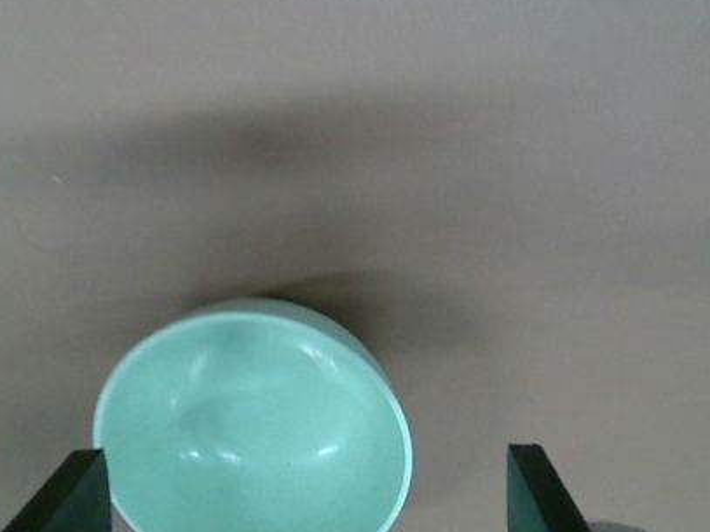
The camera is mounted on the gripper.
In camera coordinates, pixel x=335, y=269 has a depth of 30.8 cm.
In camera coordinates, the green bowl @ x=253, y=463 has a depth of 33.9 cm.
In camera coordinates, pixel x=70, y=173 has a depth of 29.6 cm.
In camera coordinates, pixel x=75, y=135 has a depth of 28.9 cm.
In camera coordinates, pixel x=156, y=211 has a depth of 30.1 cm.
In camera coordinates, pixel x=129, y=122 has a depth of 28.6 cm.
